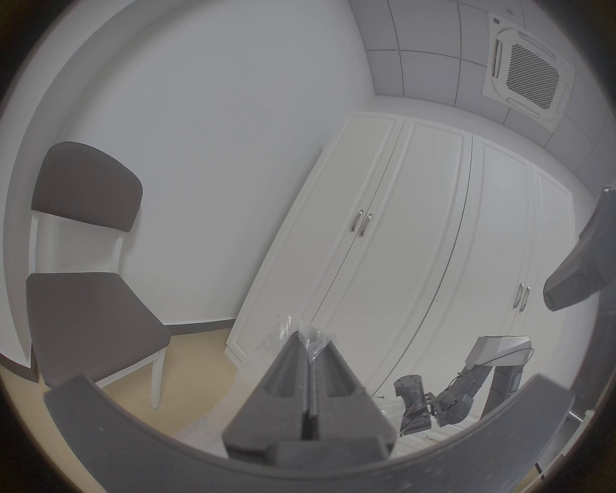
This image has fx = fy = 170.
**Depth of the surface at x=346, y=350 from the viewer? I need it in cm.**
61.2

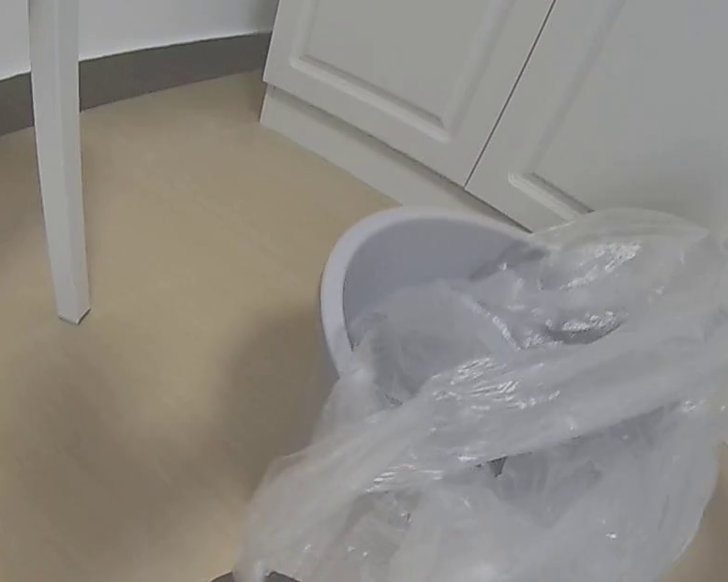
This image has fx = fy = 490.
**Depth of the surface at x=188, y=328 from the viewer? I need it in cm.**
47.7

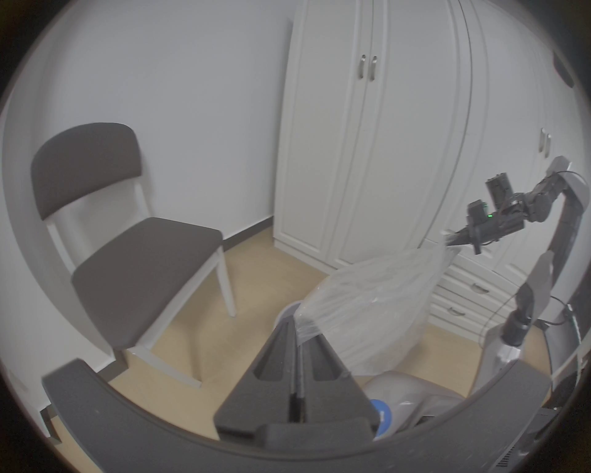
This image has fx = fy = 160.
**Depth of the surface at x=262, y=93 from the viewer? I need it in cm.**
72.3

